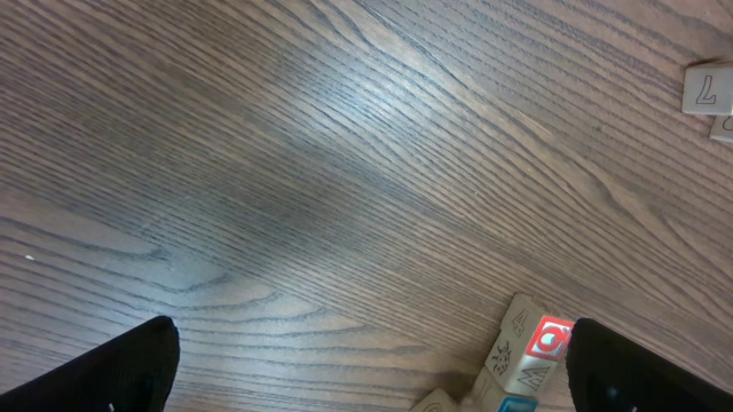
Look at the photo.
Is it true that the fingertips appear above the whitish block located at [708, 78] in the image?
No.
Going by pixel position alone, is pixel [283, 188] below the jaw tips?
No.
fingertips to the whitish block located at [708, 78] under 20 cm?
No.
